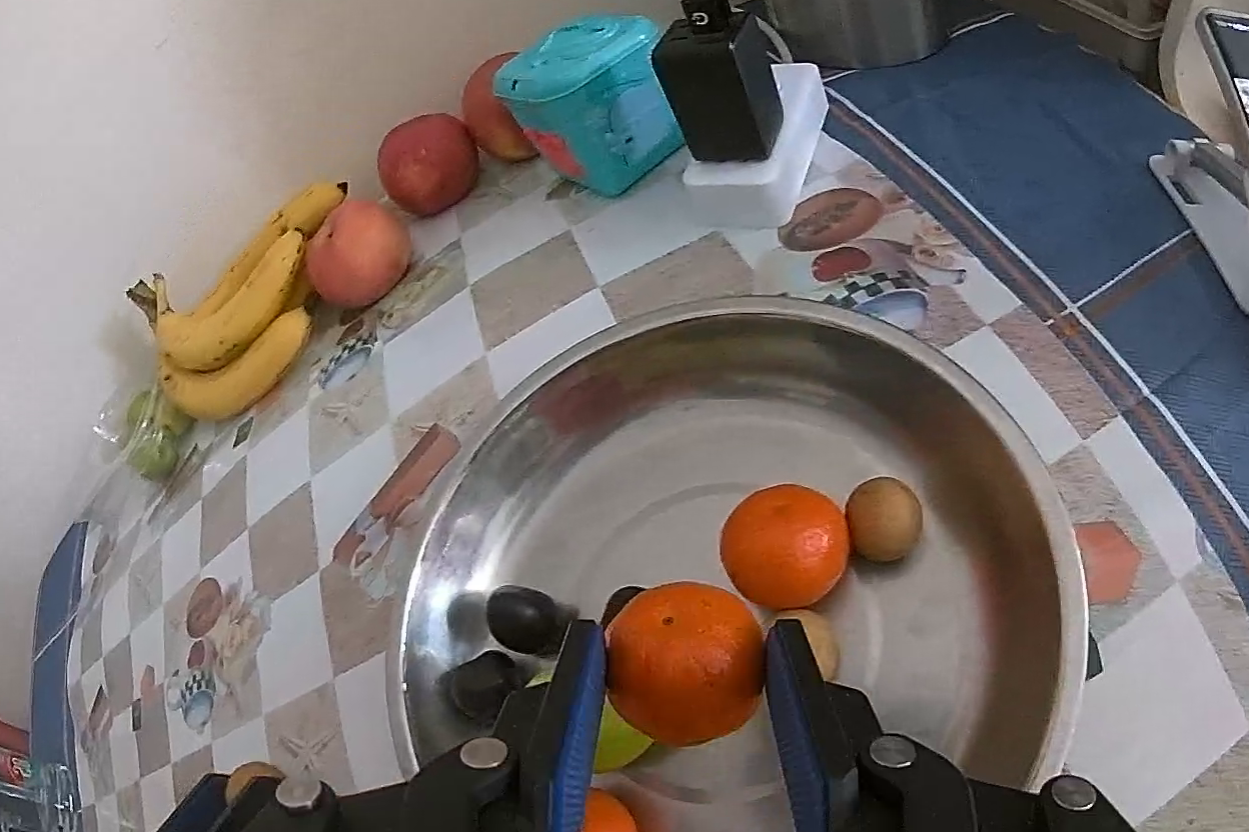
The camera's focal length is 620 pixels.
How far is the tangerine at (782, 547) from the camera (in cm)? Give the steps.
Real size ≈ 4.0 cm
Edge pixels: (720, 547), (849, 547)
Size in the image = 849 - 720 = 129 px
Distance from the camera = focal length * real size / size in the image = 620 * 4.0 / 129 = 19.2 cm
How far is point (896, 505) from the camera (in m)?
0.182
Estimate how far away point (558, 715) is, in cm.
8.3
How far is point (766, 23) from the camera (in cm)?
34.1
